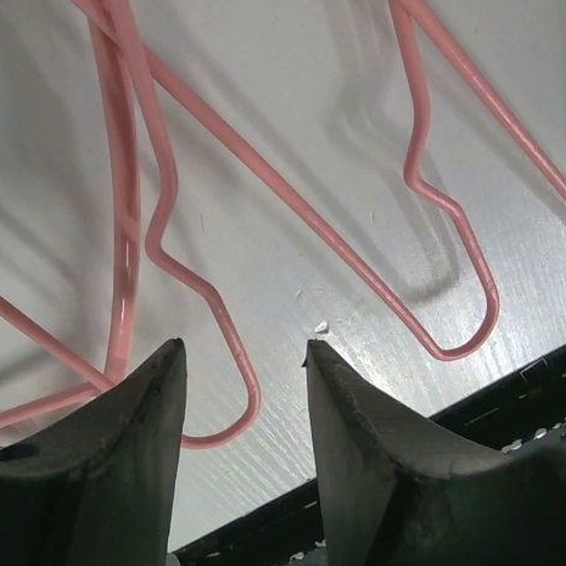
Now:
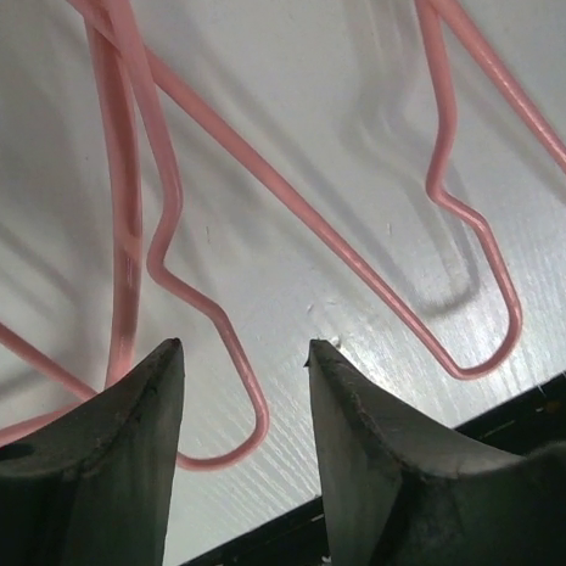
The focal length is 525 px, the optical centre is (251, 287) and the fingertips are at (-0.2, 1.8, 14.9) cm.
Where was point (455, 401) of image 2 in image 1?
[440, 384]
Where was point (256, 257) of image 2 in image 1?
[248, 243]
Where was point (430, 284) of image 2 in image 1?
[412, 270]
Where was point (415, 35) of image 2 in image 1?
[390, 35]
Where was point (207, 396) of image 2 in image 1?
[202, 378]
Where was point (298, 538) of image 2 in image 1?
[292, 525]
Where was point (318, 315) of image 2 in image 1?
[306, 301]
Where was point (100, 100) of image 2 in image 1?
[101, 93]
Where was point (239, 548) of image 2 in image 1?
[234, 534]
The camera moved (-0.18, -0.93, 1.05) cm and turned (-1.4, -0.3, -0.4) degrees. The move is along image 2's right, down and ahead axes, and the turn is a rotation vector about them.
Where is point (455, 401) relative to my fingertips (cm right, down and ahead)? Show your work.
Same point in image 1: (440, 384)
Lens distortion: small
Corrected for the turn = (440, 384) rotated by (1.4, 0.3, 0.4) degrees = (442, 372)
Parallax in y = 372 - 401 = -29 px
Pixels from centre = 372 - 287 = 85 px
Depth = (focal length * move down - pixels from centre * move ahead) / parallax = (525 * (-0.93) - 85 * 1.05) / (-29) = (-488.25 - 89.25) / (-29) = -577.5 / (-29) = 19.9 cm
Right of the camera = (x - centre x) * depth / focal length = (455 - 251) * 19.9 / 525 = 7.7 cm
Down from the camera = (y - centre y) * depth / focal length = (401 - 287) * 19.9 / 525 = 4.3 cm
Offset = (right, down, depth) - fingertips = (7.7, 4.3, 19.9) - (-0.2, 1.8, 14.9) = (7.9, 2.5, 5.0) cm
Is that point where the fingertips would close? no
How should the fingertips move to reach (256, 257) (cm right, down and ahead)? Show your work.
Same point in image 1: (248, 243)
Lens distortion: small
Corrected for the turn = (248, 243) rotated by (1.4, 0.3, 0.4) degrees = (251, 230)
Parallax in y = 230 - 257 = -27 px
Pixels from centre = 230 - 287 = -57 px
Depth = (focal length * move down - pixels from centre * move ahead) / parallax = (525 * (-0.93) - (-57) * 1.05) / (-27) = (-488.25 - (-59.85)) / (-27) = -428.4 / (-27) = 15.9 cm
Right of the camera = (x - centre x) * depth / focal length = (256 - 251) * 15.9 / 525 = 0.2 cm
Down from the camera = (y - centre y) * depth / focal length = (257 - 287) * 15.9 / 525 = -0.9 cm
Offset = (right, down, depth) - fingertips = (0.2, -0.9, 15.9) - (-0.2, 1.8, 14.9) = (0.4, -2.7, 1.0) cm
Is that point where the fingertips would close? no
